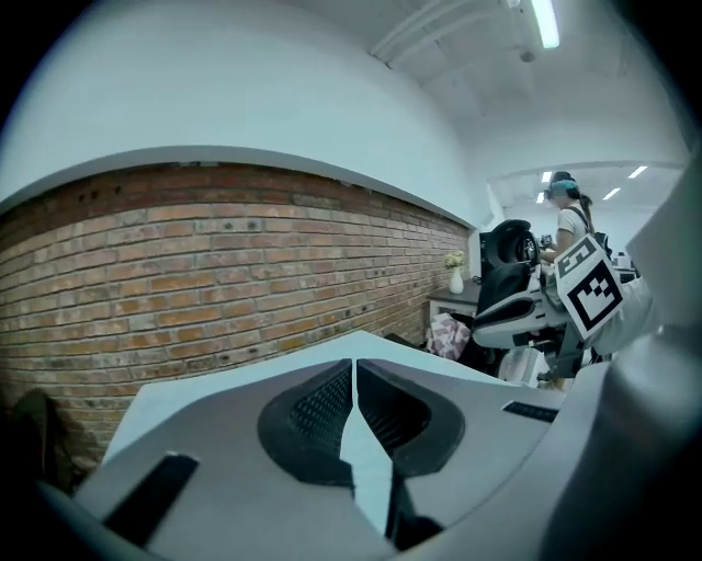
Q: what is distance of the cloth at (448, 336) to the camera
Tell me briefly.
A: Roughly 32.4 inches.
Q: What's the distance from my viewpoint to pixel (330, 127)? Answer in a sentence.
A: Its depth is about 21.5 inches.
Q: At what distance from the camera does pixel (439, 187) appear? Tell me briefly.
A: Close to 44.3 inches.
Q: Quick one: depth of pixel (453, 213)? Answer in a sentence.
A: The camera is 50.9 inches from pixel (453, 213).
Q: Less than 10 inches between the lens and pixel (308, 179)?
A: No
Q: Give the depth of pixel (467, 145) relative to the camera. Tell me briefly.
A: About 67.1 inches from the camera.
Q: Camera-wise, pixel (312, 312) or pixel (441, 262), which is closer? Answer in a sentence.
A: The nearer one is pixel (312, 312).
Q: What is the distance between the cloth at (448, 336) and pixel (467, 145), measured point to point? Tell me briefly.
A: 105.4 inches
